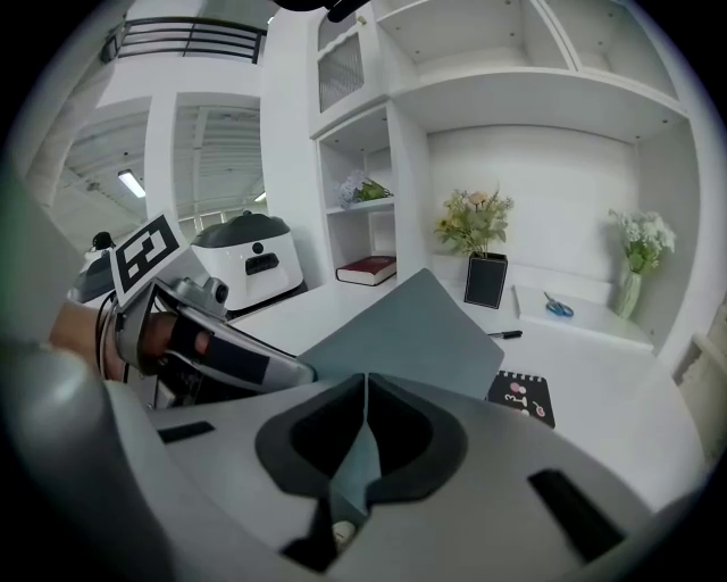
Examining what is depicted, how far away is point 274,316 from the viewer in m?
0.416

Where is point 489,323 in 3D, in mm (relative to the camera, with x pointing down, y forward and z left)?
(67, 314, -255)

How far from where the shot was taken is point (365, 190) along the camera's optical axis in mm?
449

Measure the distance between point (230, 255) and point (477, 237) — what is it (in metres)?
0.929

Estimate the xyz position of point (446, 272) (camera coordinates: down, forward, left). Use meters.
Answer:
(-0.068, 0.573, -0.281)

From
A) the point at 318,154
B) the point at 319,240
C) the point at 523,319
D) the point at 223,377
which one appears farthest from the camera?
the point at 319,240

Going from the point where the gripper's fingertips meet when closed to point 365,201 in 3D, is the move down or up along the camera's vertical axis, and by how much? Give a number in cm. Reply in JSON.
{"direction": "up", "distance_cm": 29.1}

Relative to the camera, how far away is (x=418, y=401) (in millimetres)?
71

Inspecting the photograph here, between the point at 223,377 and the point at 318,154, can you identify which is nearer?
the point at 223,377

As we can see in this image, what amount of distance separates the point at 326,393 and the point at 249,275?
0.837m

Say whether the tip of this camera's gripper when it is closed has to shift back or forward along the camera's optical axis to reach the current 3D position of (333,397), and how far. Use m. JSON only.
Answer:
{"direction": "back", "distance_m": 0.032}

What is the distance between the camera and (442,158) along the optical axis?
17.82 inches

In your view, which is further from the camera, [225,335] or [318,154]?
[318,154]

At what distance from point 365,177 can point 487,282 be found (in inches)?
17.50

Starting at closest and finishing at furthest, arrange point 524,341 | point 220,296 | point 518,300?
point 220,296
point 524,341
point 518,300

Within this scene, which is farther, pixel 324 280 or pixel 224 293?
pixel 324 280

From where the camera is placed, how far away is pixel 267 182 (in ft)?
4.035

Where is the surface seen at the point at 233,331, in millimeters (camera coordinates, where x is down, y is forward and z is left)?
(26, 95, 88)

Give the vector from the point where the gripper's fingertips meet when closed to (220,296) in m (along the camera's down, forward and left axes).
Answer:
(-0.049, 0.028, 0.132)

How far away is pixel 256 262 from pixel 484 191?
94.4cm

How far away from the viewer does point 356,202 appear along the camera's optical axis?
0.447m

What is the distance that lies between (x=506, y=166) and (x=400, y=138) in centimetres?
32.7

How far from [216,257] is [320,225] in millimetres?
573

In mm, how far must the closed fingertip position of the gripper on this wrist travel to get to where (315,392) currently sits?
36

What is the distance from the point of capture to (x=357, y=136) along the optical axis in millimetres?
437

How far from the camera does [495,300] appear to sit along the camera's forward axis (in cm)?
35.4

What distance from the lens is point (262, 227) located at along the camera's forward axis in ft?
2.394
